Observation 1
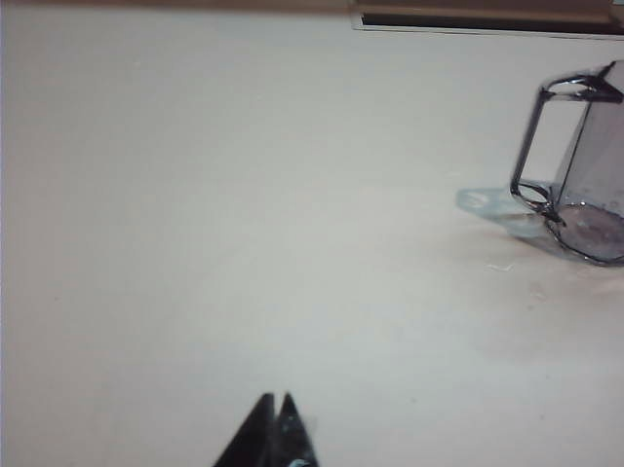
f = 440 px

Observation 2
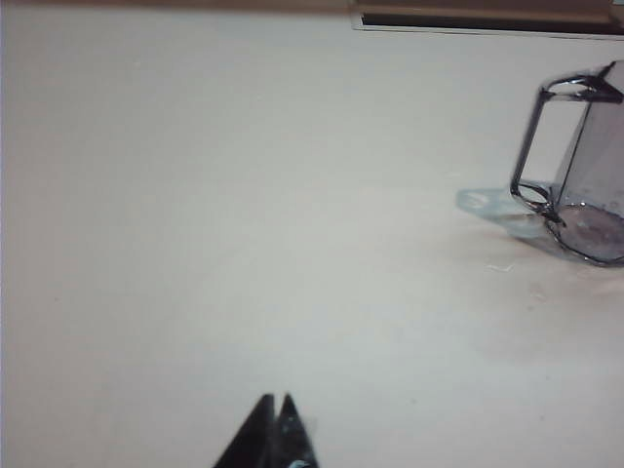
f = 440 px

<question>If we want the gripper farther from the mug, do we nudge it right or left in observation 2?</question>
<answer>left</answer>
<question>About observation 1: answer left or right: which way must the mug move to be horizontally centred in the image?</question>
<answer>left</answer>
